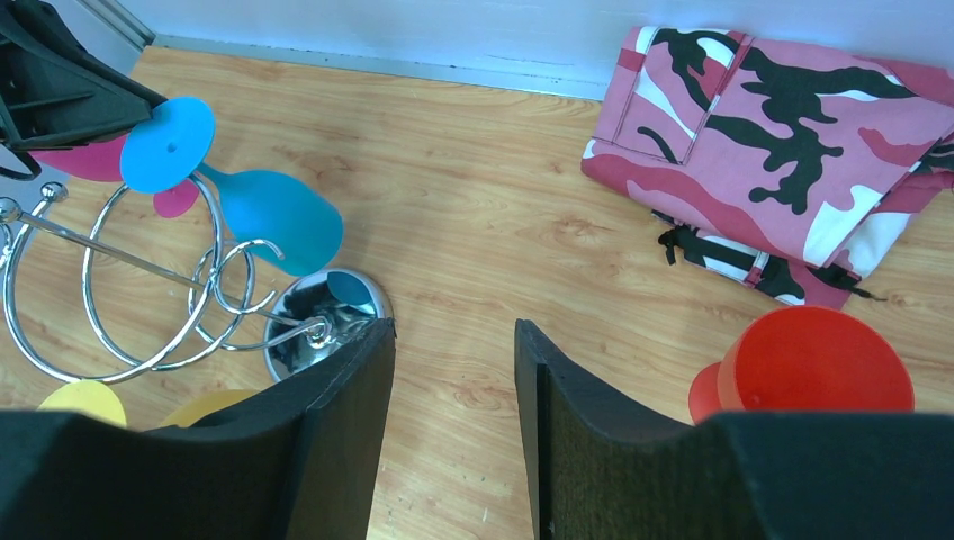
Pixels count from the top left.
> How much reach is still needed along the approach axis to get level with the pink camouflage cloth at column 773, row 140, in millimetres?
It's 246 mm.
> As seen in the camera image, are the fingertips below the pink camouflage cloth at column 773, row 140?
Yes.
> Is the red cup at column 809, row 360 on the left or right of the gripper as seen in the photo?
Right.
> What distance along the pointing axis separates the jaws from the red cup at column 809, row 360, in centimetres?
Around 6.2 cm forward.
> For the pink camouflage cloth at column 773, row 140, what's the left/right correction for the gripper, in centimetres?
Just about 24.7 cm to the right.
